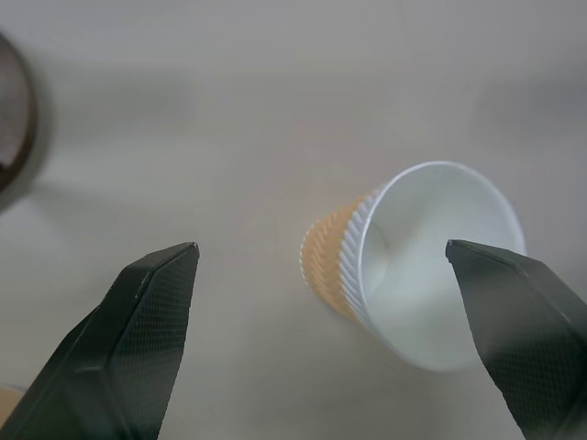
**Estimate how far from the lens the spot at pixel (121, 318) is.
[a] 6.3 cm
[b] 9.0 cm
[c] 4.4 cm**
a

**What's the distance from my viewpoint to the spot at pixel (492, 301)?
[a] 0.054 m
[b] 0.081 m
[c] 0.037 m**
b

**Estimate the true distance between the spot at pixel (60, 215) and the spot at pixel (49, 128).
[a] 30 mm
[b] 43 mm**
b

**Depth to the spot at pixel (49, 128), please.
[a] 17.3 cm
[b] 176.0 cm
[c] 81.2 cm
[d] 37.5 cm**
a

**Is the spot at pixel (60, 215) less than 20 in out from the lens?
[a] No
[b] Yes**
b

